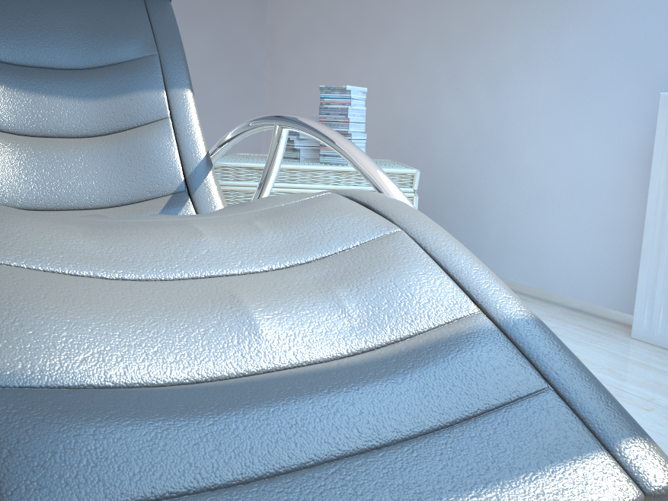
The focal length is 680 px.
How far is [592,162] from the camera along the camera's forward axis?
2.46 metres

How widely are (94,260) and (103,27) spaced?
121 centimetres

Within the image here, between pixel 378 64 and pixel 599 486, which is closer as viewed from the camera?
pixel 599 486

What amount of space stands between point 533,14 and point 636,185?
823mm

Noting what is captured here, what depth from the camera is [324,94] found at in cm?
252

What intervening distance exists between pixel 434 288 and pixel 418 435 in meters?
0.23

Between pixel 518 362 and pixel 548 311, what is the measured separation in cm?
192

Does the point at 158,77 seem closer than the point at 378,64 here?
Yes

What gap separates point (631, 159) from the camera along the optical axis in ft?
7.61

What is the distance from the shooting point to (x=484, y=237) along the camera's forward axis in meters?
2.96

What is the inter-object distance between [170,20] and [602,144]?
5.08 ft

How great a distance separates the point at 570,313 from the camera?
8.23 feet

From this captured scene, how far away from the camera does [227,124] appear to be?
4.57 metres

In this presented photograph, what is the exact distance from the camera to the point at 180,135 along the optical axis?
1633 millimetres

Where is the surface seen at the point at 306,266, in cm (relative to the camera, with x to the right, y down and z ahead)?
(-3, 2, 82)

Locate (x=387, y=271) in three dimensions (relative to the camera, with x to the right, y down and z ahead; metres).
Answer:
(0.06, 0.02, 0.80)

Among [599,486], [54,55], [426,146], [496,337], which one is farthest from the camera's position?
[426,146]

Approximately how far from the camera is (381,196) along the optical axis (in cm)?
102

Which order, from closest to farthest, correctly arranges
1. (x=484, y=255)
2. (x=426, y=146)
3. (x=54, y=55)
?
1. (x=54, y=55)
2. (x=484, y=255)
3. (x=426, y=146)

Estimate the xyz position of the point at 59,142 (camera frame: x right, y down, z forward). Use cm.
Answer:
(-62, -24, 153)

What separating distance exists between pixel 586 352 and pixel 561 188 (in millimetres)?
771

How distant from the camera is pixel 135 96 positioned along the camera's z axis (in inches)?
64.8

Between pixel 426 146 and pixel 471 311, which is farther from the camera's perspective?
pixel 426 146
